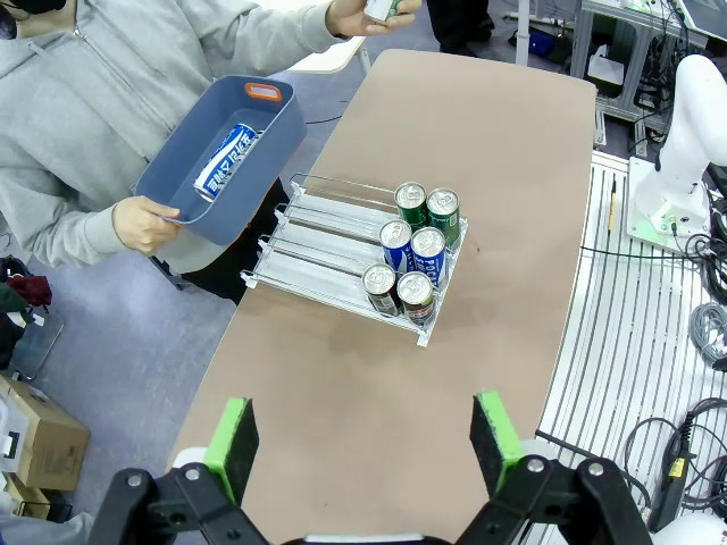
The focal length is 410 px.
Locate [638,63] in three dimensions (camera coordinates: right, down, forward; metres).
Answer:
(1.259, -0.980, 1.400)

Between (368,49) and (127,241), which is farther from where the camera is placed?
(368,49)

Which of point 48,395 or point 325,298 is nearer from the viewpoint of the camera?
point 325,298

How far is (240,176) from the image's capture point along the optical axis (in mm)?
567

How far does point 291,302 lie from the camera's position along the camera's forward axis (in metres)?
0.77

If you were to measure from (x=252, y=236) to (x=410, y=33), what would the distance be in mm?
2305

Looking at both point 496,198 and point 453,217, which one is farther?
point 496,198

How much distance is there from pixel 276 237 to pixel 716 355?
3.275 ft

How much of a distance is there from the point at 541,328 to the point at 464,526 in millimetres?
352

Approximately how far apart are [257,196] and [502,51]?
7.781ft

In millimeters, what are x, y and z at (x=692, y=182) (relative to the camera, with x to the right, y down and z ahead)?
(694, -199, 655)

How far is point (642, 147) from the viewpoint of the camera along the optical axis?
166.8cm

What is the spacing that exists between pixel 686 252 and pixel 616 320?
0.846 ft

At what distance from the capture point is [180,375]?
1.74 m

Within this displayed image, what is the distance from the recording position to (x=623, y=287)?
771 mm

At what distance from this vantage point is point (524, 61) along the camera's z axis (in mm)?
1750

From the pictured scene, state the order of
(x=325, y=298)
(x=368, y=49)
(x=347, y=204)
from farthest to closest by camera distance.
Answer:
(x=368, y=49) > (x=347, y=204) > (x=325, y=298)

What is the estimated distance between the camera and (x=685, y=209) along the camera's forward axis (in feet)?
2.35

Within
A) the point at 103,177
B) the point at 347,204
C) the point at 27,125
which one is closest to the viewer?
the point at 27,125

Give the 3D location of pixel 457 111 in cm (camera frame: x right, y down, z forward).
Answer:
(21.5, -38.3, 89.0)

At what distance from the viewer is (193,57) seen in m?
0.64

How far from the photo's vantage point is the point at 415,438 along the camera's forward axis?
622mm

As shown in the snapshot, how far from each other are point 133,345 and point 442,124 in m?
1.83
